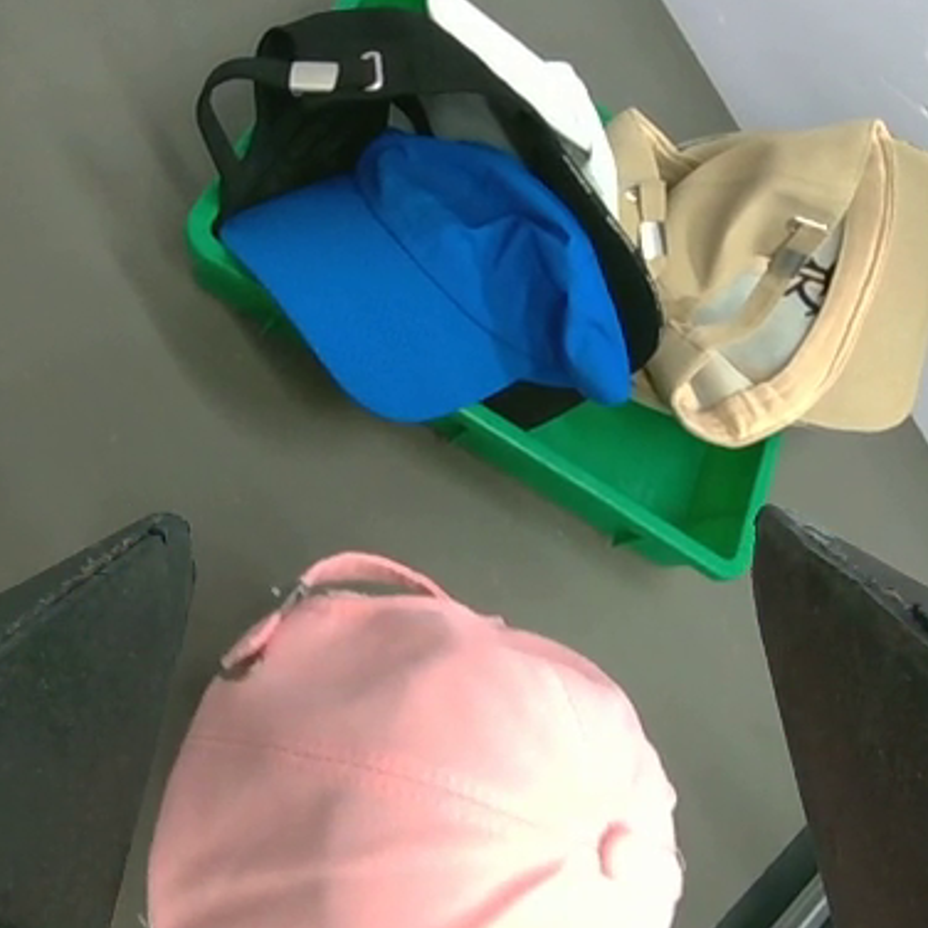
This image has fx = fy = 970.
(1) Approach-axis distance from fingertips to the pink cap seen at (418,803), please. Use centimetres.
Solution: 1.7 centimetres from the fingertips.
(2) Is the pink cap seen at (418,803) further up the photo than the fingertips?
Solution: No.
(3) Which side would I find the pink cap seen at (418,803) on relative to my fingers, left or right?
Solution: Pretty sure it's left.
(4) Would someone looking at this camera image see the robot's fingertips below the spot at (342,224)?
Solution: Yes.
